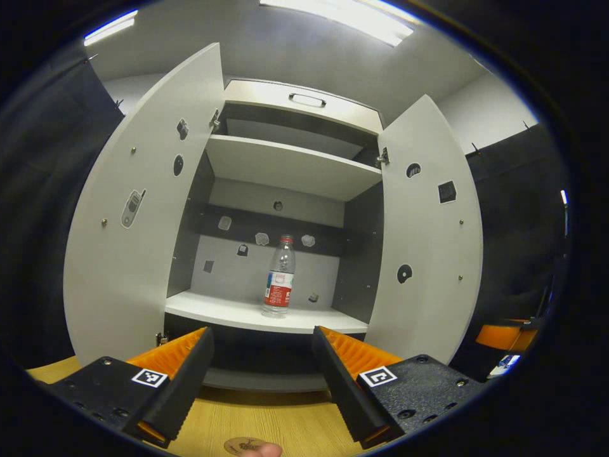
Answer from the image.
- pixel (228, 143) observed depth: 445 mm
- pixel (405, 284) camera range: 360 mm
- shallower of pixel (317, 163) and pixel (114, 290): Pixel (114, 290)
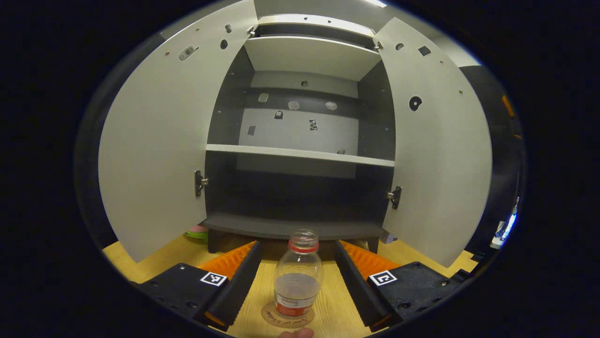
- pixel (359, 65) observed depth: 421 mm
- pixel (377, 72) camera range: 377 mm
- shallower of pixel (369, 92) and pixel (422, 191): Pixel (422, 191)
